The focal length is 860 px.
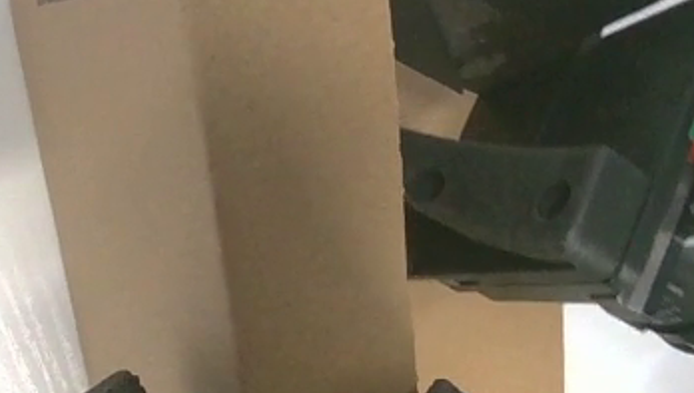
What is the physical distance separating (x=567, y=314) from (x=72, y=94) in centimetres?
24.6

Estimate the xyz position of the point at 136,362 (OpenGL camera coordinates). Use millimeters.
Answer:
(-44, -35, -176)

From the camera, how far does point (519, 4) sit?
0.648 ft

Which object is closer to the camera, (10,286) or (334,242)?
(334,242)

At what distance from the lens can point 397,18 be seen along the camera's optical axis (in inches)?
8.92

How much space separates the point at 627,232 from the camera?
157 millimetres

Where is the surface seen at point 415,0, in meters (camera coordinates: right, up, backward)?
(0.016, 0.047, -0.215)

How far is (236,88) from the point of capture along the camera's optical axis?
113mm

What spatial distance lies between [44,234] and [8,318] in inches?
0.95

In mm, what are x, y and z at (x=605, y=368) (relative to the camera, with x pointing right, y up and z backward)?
(114, -77, -381)

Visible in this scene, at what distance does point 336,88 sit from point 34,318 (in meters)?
0.144

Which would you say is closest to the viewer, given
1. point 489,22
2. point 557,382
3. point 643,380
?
point 489,22

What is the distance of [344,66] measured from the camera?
0.119 metres

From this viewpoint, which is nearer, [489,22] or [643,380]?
[489,22]

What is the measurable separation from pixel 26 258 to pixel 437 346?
150 mm

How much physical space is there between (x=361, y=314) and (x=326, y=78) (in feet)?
0.113

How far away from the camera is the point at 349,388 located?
12.7 centimetres

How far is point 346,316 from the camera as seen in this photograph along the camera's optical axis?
0.410 ft

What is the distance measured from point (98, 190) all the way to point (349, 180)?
0.070m

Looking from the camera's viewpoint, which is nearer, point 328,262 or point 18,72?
point 328,262

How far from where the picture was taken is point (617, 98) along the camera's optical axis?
0.182m

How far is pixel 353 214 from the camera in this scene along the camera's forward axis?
0.123 metres

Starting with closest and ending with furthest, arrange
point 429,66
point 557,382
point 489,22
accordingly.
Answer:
point 489,22 → point 429,66 → point 557,382
